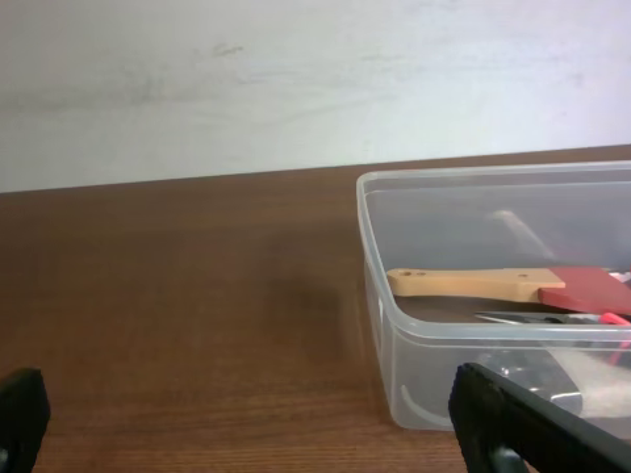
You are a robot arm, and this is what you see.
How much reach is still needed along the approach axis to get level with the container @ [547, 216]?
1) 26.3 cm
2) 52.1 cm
1
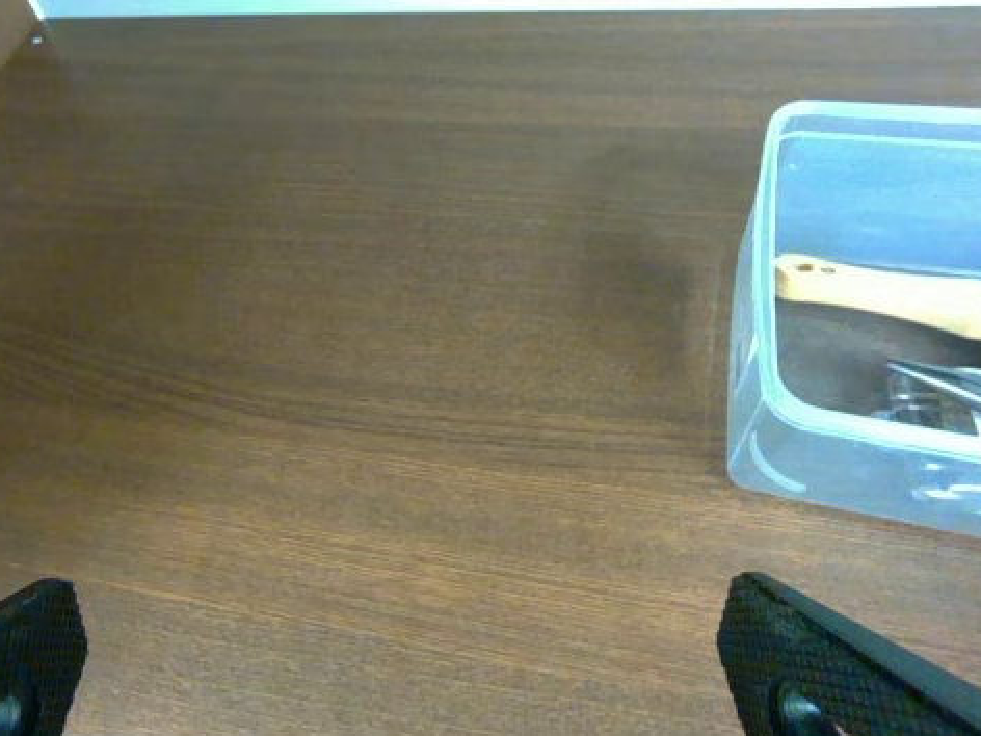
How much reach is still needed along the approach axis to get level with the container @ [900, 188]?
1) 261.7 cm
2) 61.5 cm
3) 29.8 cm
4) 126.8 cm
3
